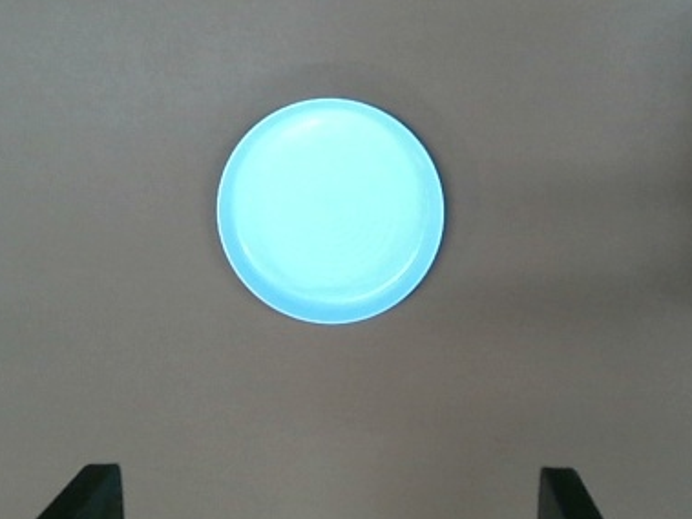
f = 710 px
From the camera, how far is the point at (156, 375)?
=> approx. 63.6 centimetres
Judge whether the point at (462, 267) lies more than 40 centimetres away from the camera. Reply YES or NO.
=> YES
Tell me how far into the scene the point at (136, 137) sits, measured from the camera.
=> approx. 59.4 centimetres
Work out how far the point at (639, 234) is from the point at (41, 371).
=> approx. 53.5 centimetres
